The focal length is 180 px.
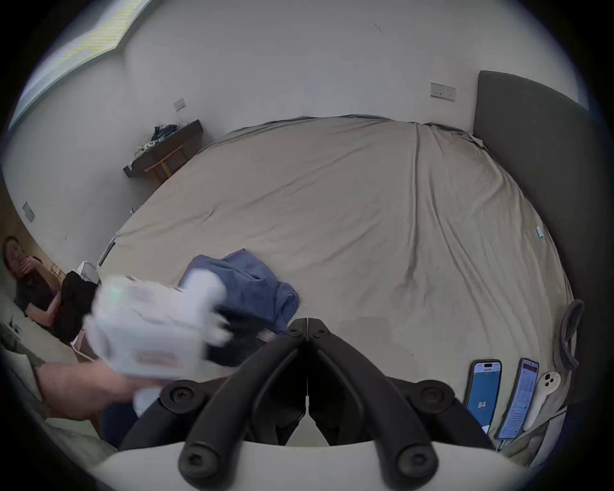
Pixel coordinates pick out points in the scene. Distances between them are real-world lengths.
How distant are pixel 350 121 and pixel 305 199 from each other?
2.673 feet

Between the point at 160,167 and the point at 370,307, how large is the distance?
1.751m

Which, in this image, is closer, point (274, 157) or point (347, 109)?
point (274, 157)

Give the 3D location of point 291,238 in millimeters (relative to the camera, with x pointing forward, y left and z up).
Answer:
(396, 34, 16)

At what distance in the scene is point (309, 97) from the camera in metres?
0.975

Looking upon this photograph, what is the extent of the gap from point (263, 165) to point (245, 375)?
73.0 cm

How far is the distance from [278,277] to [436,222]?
37.5 centimetres

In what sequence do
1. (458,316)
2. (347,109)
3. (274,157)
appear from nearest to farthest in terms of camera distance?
(458,316) → (274,157) → (347,109)

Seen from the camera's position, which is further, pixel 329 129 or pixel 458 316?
pixel 329 129

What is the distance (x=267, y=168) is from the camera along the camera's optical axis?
2.109 ft

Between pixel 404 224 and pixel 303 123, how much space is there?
1.035 meters

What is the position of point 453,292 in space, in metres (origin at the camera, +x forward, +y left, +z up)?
(0.254, -0.266, -0.085)

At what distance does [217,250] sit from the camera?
413 mm

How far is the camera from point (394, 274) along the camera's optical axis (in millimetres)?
301

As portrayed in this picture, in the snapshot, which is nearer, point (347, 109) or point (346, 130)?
point (346, 130)

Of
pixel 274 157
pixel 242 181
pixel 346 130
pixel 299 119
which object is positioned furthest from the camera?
pixel 299 119

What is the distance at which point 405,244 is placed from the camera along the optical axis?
335 millimetres

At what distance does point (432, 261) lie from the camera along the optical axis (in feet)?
0.986

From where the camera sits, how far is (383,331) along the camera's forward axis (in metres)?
0.247

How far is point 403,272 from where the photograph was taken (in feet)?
0.983

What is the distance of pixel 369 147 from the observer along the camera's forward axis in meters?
0.637

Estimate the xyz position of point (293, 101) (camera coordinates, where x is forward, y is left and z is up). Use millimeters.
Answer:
(1021, 98, 1027)

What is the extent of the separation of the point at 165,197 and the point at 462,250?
119.6 centimetres
